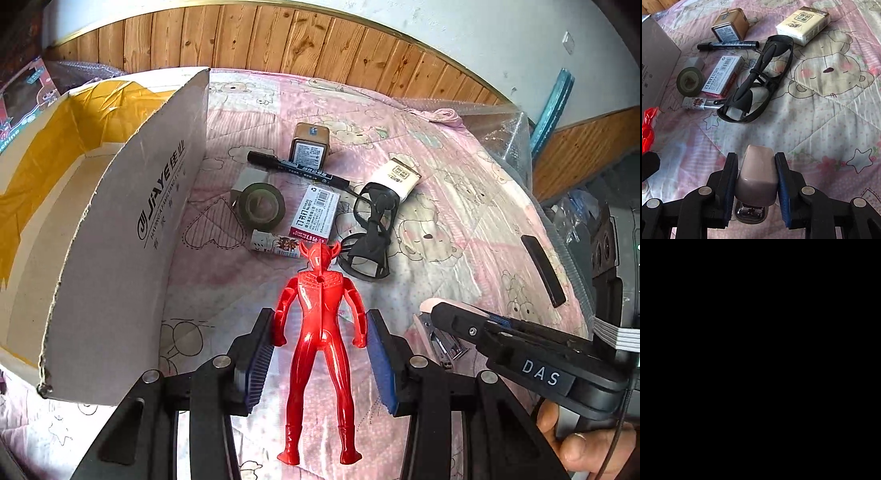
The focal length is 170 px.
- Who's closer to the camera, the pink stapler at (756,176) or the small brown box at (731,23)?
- The pink stapler
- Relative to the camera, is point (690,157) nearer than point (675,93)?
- Yes
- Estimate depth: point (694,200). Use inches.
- Approximately 2.8 inches
